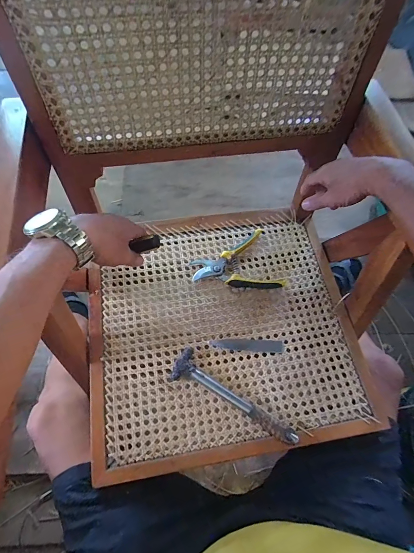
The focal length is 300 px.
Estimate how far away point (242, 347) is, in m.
0.564
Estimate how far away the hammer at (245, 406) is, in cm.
51.8
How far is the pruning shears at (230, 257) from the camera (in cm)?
62.5
